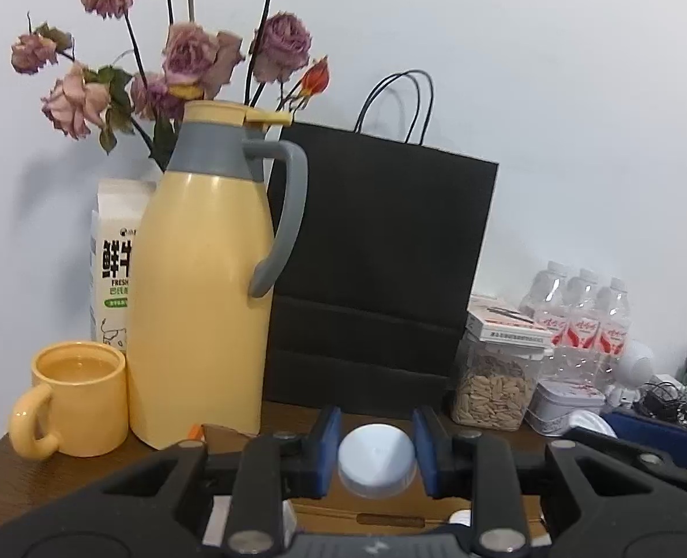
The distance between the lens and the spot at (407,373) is 50 cm.
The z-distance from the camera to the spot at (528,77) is 55 cm.
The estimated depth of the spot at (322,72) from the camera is 34 cm.
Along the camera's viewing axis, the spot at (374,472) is 12 cm out.
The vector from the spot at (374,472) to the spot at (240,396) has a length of 28 cm.
